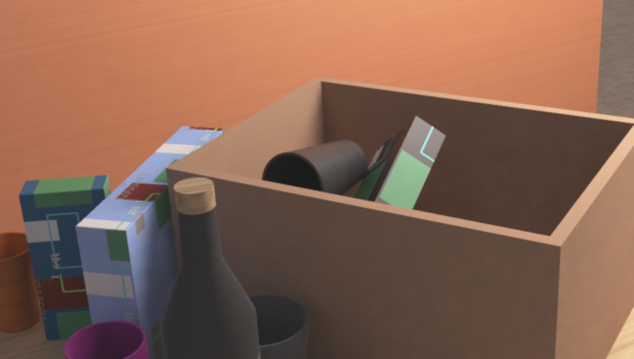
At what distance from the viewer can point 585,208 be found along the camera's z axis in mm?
870

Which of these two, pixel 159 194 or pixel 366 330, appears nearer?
pixel 366 330

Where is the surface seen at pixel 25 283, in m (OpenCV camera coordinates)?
(-0.326, 0.117, 1.129)

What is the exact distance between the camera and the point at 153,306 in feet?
3.342

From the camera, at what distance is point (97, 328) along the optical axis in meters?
0.971

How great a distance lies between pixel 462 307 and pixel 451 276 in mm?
30

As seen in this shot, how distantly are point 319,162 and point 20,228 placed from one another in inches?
27.11

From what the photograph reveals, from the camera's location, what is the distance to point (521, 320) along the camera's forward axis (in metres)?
0.857

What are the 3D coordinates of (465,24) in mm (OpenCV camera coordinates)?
(261, -273, 1778)

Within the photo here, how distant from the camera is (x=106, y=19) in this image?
147.1cm

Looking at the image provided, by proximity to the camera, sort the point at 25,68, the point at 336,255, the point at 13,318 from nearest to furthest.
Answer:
the point at 336,255
the point at 13,318
the point at 25,68

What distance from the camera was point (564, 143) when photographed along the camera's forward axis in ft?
3.571

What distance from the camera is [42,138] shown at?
1.487m

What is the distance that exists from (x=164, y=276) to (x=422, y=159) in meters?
0.290

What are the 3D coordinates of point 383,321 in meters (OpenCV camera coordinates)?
(0.061, 0.131, 0.935)

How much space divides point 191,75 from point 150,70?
0.067 meters

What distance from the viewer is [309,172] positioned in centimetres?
108.9

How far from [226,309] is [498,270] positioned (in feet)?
0.769

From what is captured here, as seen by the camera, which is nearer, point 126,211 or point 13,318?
point 126,211

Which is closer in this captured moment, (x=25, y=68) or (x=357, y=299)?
(x=357, y=299)

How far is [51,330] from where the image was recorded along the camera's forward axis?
1.125 metres

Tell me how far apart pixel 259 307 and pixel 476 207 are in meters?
0.325

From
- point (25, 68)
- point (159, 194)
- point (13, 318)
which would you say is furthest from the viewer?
point (25, 68)
